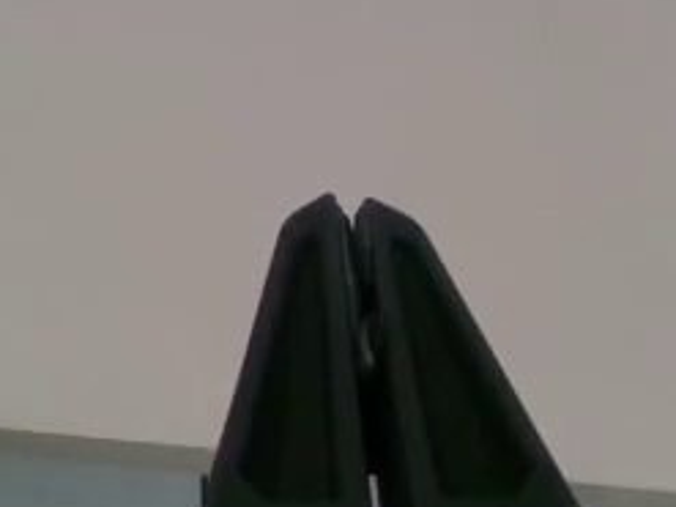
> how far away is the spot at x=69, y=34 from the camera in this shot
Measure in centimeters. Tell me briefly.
Depth: 48.3 cm.
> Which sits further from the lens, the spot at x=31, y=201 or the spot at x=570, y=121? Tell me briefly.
That would be the spot at x=570, y=121.
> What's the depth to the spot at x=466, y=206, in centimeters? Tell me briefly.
Depth: 40.8 cm.
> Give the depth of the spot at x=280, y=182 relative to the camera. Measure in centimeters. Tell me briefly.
40.8 cm, roughly.
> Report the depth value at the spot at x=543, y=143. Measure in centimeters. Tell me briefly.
About 44.9 cm from the camera.
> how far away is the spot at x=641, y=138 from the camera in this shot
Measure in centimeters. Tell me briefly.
It's 46.1 cm away.
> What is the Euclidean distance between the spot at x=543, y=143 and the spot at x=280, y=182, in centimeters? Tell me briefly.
About 13.6 cm apart.
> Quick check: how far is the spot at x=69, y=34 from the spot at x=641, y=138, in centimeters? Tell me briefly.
Roughly 30.8 cm.
